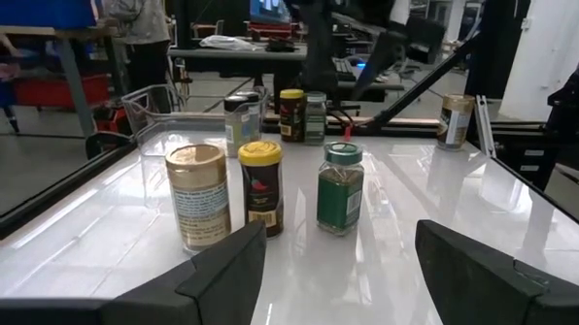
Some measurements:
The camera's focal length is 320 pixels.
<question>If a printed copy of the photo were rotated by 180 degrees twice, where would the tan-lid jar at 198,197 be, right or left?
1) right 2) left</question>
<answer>2</answer>
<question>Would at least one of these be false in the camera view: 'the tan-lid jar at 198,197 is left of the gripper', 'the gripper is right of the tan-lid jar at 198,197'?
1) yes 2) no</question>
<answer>2</answer>
